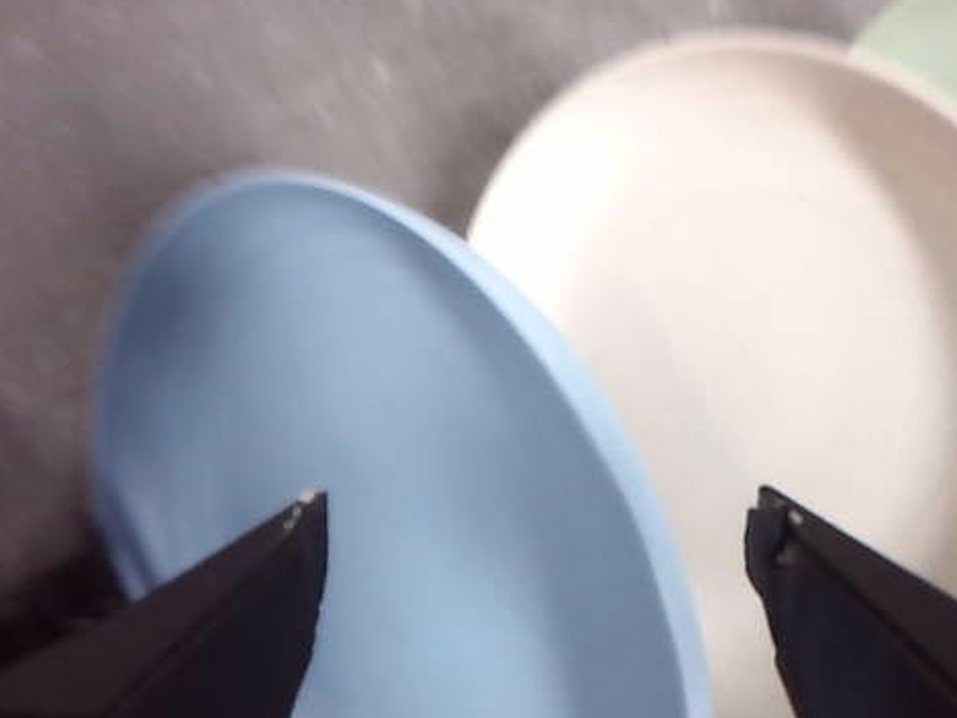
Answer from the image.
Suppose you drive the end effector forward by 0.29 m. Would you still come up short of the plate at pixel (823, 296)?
no
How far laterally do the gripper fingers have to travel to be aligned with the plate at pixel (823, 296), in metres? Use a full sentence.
I need to move sideways to line up with the plate at pixel (823, 296), and the move is 0.079 m right.
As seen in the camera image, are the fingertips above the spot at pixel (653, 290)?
No.
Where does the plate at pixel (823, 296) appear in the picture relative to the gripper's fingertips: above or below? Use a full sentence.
In the picture, the plate at pixel (823, 296) is above the gripper's fingertips.
